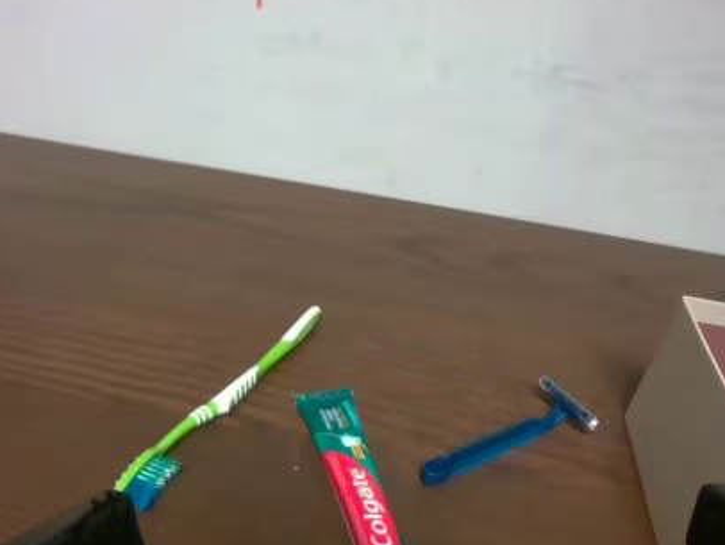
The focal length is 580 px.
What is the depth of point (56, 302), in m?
0.387
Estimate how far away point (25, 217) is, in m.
0.477
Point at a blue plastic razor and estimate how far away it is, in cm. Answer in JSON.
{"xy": [474, 454], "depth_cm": 31.7}
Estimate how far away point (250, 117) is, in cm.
57.9
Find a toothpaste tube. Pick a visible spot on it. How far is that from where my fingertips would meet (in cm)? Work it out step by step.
Where the fingertips would meet: pixel (395, 517), depth ≈ 9.5 cm
Toothpaste tube: pixel (327, 408), depth ≈ 32.4 cm
Forward = object depth - fingertip depth = 32.4 - 9.5 = 22.9 cm
Right of the fingertips ≈ -4.0 cm
Down from the fingertips ≈ 2.0 cm
Distance = √(forward² + right² + down²) = √(22.9² + (-4.0)² + 2.0²) = 23.3 cm
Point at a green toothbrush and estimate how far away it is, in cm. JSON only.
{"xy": [156, 469], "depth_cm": 27.8}
